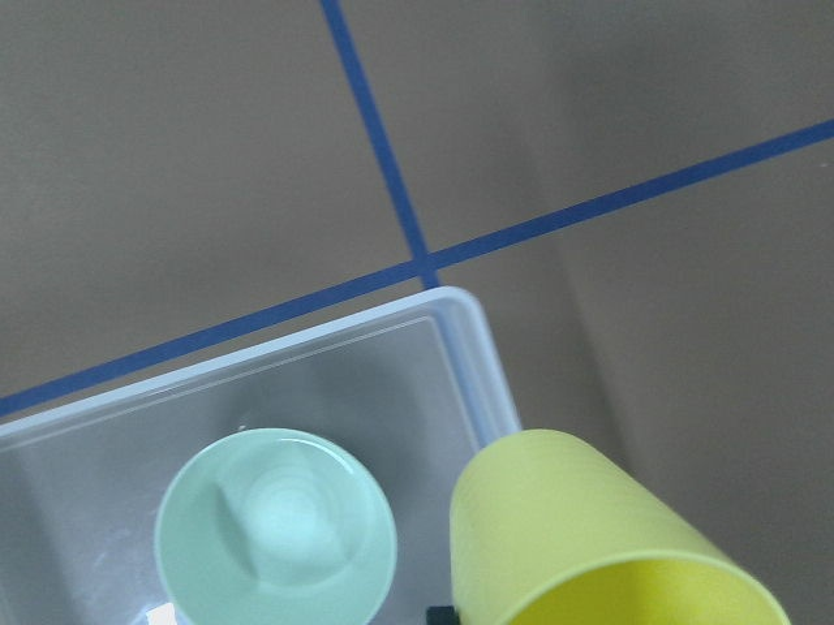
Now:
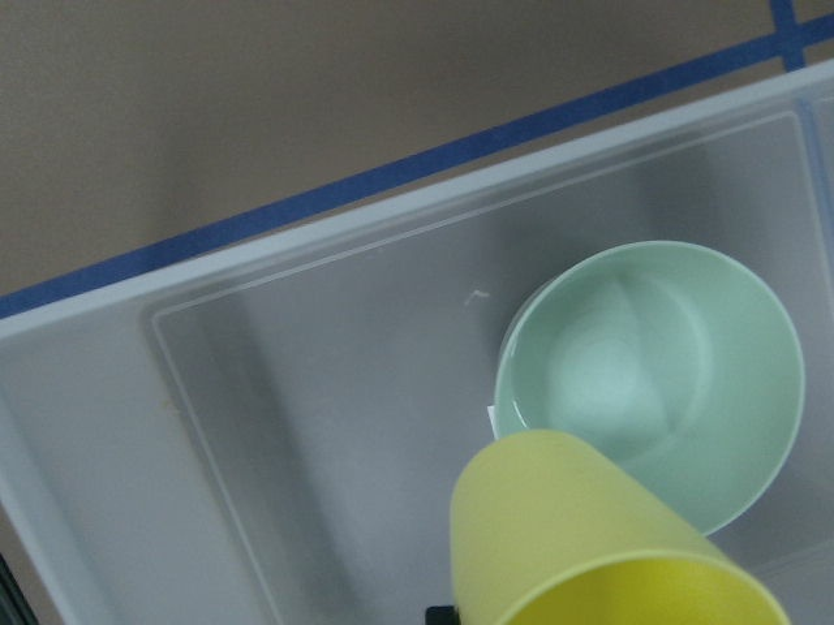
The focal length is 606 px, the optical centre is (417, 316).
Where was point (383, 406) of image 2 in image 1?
[117, 535]
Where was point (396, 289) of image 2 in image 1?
[126, 445]
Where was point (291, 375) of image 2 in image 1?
[47, 508]
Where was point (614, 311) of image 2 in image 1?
[297, 466]
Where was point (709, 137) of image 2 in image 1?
[365, 336]
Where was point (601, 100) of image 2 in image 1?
[279, 310]
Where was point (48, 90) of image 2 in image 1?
out of view
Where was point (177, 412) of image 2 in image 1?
out of view
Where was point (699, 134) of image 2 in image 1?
[357, 334]
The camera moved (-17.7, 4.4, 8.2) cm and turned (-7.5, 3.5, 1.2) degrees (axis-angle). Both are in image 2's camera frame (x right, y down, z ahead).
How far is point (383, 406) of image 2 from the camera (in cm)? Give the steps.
Same point in image 1: (117, 535)
Lens distortion: small
Without the rotation = (117, 535) rotated by (7.5, -3.5, -1.2) degrees = (86, 461)
Parallax in x = 86 - 383 = -297 px
Pixels from centre = 86 - 417 = -331 px
Depth = (focal length · move right - pixels from centre · move ahead) / parallax = (606 · (-17.7) - (-331) · 8.2) / (-297) = (-10726.2 - (-2714.2)) / (-297) = -8012 / (-297) = 27.0 cm
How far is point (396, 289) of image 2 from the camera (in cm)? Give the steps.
Same point in image 1: (126, 445)
Lens distortion: small
Without the rotation = (126, 445) rotated by (7.5, -3.5, -1.2) degrees = (87, 373)
Parallax in x = 87 - 396 = -309 px
Pixels from centre = 87 - 417 = -330 px
Depth = (focal length · move right - pixels from centre · move ahead) / parallax = (606 · (-17.7) - (-330) · 8.2) / (-309) = (-10726.2 - (-2706)) / (-309) = -8020.2 / (-309) = 26.0 cm
